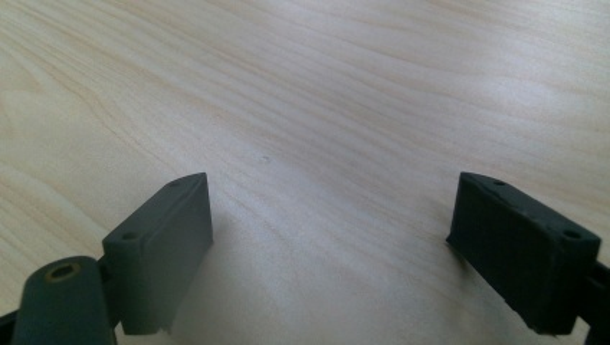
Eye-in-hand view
The photo places the spot at x=259, y=184 at a depth of 4.4 inches.
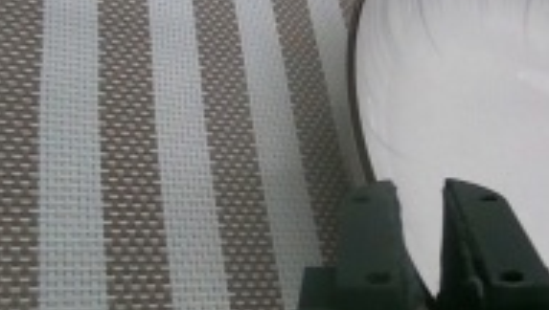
The photo places the spot at x=248, y=173 at a depth of 5.6 inches.
